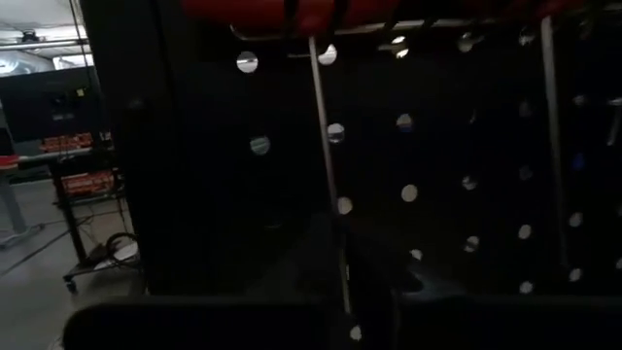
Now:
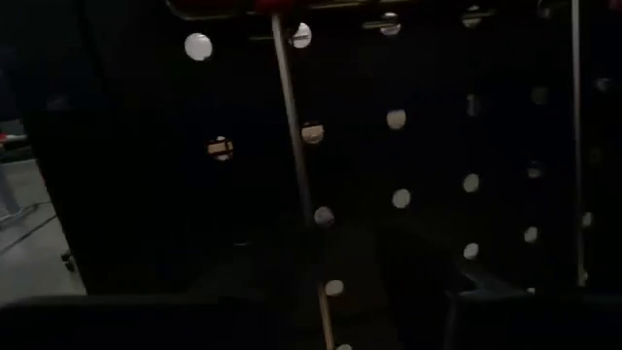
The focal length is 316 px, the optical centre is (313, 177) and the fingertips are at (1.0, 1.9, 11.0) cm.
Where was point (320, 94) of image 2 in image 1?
[343, 102]
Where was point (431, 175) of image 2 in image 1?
[435, 173]
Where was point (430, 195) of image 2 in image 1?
[434, 192]
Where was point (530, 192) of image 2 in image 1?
[520, 192]
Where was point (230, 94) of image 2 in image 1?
[271, 101]
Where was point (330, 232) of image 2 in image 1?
[346, 222]
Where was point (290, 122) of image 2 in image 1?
[321, 127]
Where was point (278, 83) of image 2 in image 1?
[309, 93]
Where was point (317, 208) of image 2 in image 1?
[340, 198]
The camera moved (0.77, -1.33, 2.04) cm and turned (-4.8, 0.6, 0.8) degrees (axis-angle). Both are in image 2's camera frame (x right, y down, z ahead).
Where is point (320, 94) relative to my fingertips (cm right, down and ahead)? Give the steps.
In image 1: (343, 102)
Lens distortion: small
Without the rotation = (343, 102) rotated by (4.8, -0.6, -0.8) degrees = (339, 73)
Disparity in y = 73 − 94 = -21 px
Pixels from centre = 73 − 177 = -104 px
Depth = (focal length × move down − pixels from centre × move ahead) ÷ disparity = (316 × (-1.33) − (-104) × 2.04) ÷ (-21) = (-420.28 − (-212.16)) ÷ (-21) = -208.12 ÷ (-21) = 9.9 cm
Right of the camera = (x − centre x) × depth ÷ focal length = (320 − 313) × 9.9 ÷ 316 = 0.2 cm
Down from the camera = (y − centre y) × depth ÷ focal length = (94 − 177) × 9.9 ÷ 316 = -2.6 cm
From the fingertips = (right, down, depth) − fingertips = (0.2, -2.6, 9.9) − (1.0, 1.9, 11.0) = (-0.8, -4.5, -1.1) cm
Between the fingers? no
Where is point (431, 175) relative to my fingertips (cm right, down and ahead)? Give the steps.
In image 1: (435, 173)
Lens distortion: small
Without the rotation = (435, 173) rotated by (4.8, -0.6, -0.8) degrees = (432, 145)
Disparity in y = 145 − 175 = -30 px
Pixels from centre = 145 − 177 = -32 px
Depth = (focal length × move down − pixels from centre × move ahead) ÷ disparity = (316 × (-1.33) − (-32) × 2.04) ÷ (-30) = (-420.28 − (-65.28)) ÷ (-30) = -355 ÷ (-30) = 11.8 cm
Right of the camera = (x − centre x) × depth ÷ focal length = (431 − 313) × 11.8 ÷ 316 = 4.4 cm
Down from the camera = (y − centre y) × depth ÷ focal length = (175 − 177) × 11.8 ÷ 316 = -0.1 cm
From the fingertips = (right, down, depth) − fingertips = (4.4, -0.1, 11.8) − (1.0, 1.9, 11.0) = (3.4, -2.0, 0.8) cm
Between the fingers? maybe
